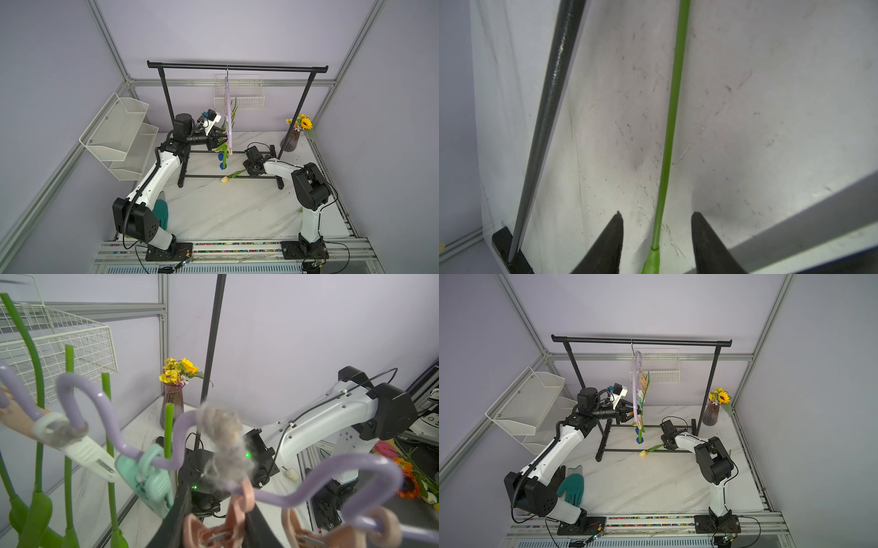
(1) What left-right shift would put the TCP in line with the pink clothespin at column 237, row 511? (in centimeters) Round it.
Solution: 1 centimeter to the right.
